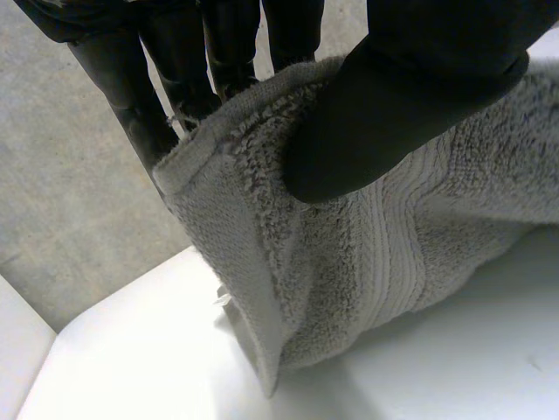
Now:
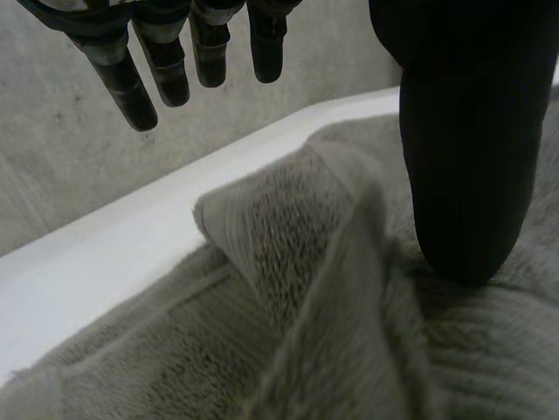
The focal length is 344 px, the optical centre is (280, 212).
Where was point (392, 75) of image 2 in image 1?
out of view
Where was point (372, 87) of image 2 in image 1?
out of view
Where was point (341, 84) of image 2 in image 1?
out of view
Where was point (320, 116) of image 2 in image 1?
out of view
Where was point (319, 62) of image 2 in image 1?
out of view
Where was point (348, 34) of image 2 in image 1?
out of view
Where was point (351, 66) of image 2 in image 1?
out of view
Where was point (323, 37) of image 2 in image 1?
out of view
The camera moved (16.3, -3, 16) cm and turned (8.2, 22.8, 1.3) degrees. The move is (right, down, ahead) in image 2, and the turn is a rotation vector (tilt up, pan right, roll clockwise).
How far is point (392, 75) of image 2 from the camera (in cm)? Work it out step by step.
In image 1: out of view, so can't triangulate
Depth by eye ≈ 115.6 cm
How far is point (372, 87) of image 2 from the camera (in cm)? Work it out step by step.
In image 1: out of view, so can't triangulate
Depth by eye ≈ 107.9 cm
